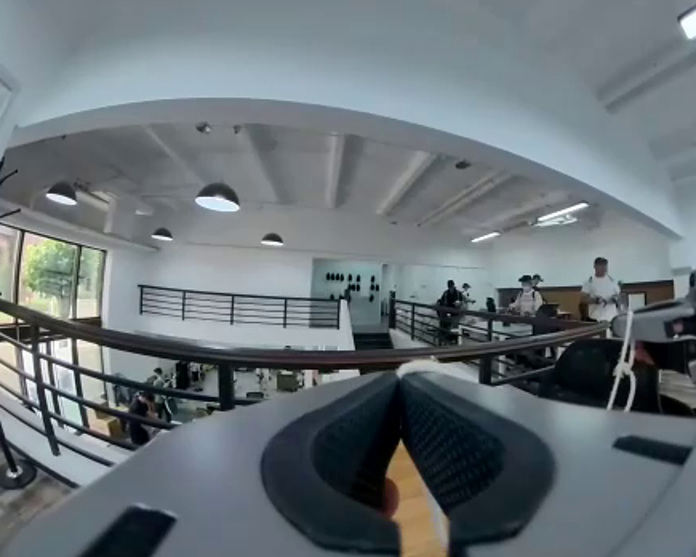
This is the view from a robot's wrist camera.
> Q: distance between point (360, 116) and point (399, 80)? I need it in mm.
Looks like 353 millimeters.
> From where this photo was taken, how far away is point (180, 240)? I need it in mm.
Point (180, 240) sits about 6458 millimeters away.
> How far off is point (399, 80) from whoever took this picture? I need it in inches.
Estimated at 42.3 inches.
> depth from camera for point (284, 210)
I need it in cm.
It's about 665.3 centimeters away.
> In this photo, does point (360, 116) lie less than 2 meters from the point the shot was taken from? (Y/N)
Y
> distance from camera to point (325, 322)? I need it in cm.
It's 713.4 centimeters away.
